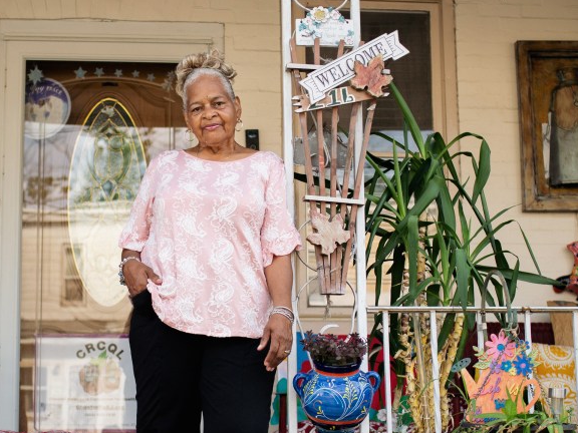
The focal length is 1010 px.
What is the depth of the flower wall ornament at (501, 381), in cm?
310.4
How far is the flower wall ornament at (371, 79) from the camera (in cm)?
321.3
